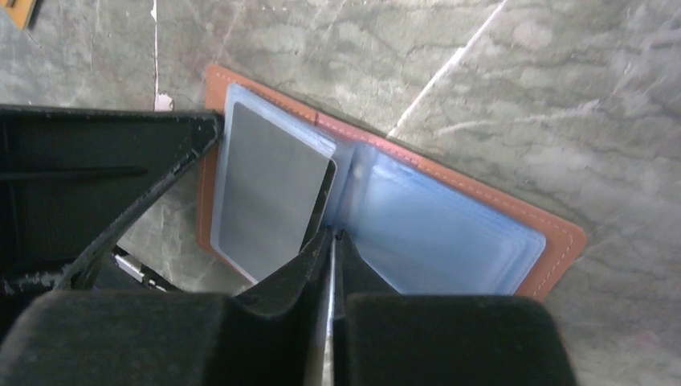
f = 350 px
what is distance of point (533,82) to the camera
10.3 cm
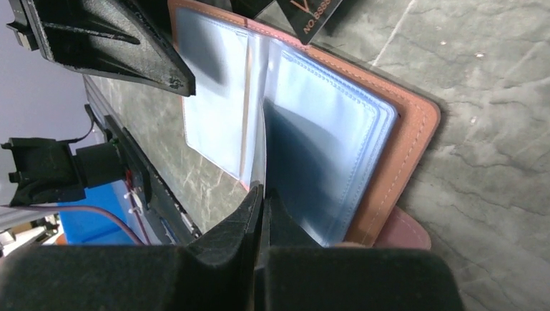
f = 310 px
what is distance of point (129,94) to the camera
39.9 cm
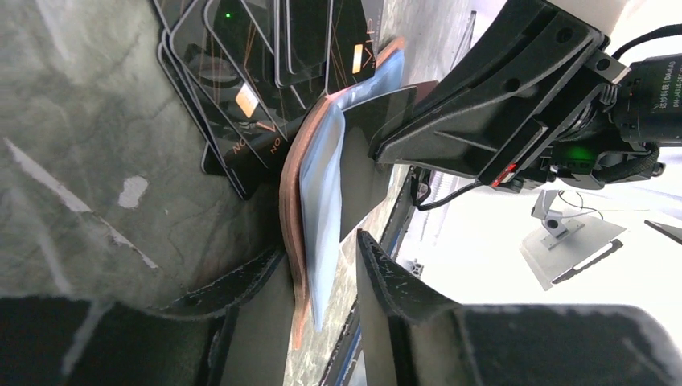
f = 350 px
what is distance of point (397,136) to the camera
19.3 cm
